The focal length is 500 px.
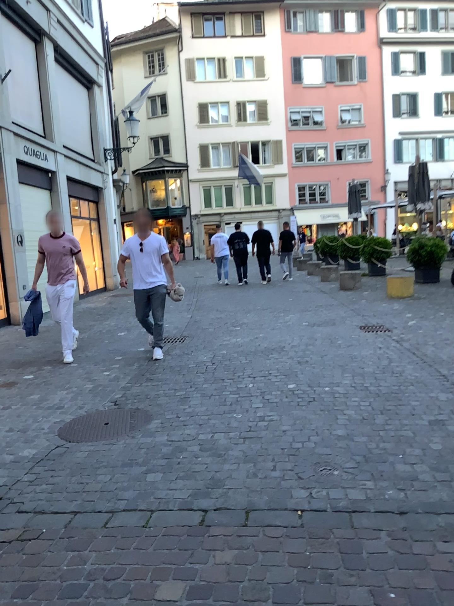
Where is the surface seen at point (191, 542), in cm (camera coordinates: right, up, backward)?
(-15, -107, -219)

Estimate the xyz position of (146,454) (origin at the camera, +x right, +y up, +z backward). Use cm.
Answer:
(-50, -100, -319)

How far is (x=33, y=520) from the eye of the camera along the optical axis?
8.29ft

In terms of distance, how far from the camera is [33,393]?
4.73m

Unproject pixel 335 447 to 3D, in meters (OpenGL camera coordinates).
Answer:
(0.67, -0.92, -3.06)

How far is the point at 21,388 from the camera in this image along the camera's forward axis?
489 cm

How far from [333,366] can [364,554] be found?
2.90 m

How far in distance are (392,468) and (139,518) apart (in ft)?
4.46

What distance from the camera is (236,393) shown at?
433cm

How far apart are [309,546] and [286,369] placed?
2.85m

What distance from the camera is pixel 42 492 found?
111 inches

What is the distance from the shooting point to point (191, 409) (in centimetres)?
401

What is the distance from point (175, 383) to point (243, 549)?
2747 mm

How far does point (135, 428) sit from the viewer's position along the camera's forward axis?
3695mm

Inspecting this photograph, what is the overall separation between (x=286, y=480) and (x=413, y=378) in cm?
213

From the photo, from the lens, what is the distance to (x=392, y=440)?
310 centimetres

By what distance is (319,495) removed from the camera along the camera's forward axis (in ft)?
8.24
